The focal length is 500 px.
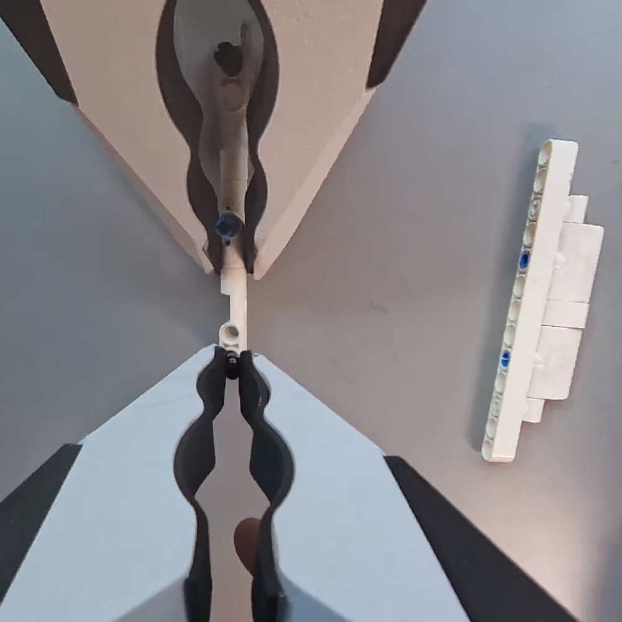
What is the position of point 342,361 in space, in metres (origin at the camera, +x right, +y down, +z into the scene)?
(0.009, 0.019, 0.174)

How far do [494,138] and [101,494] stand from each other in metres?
0.16

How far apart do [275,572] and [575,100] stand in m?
0.17

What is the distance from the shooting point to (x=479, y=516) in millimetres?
185

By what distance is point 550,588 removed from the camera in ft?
0.63

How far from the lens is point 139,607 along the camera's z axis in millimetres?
58

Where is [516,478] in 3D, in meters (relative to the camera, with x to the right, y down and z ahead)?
(0.073, 0.062, 0.186)

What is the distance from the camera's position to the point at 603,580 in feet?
0.64

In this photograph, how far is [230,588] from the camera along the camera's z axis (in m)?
0.17

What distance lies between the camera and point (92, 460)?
0.08 meters

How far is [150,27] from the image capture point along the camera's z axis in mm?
101

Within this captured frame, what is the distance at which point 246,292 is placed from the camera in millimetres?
157

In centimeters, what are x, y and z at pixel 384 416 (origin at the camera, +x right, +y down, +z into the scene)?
(2.4, 3.8, 17.8)

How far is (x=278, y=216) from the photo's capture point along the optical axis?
0.438ft
